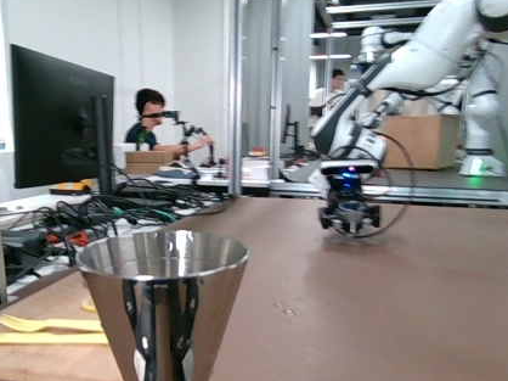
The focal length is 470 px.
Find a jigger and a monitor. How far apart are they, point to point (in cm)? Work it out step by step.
Jigger: pixel (163, 286), depth ~ 11.1 cm
Monitor: pixel (61, 97), depth ~ 123.1 cm
Offset across the image ~ 54.3 cm
Depth offset = 123.1 - 11.1 = 112.0 cm
Total distance = sqrt(offset across the image**2 + depth offset**2) = sqrt(54.3**2 + 112.0**2) = 124.5 cm
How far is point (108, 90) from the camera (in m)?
1.50
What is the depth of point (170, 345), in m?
0.12
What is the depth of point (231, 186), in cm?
180.2
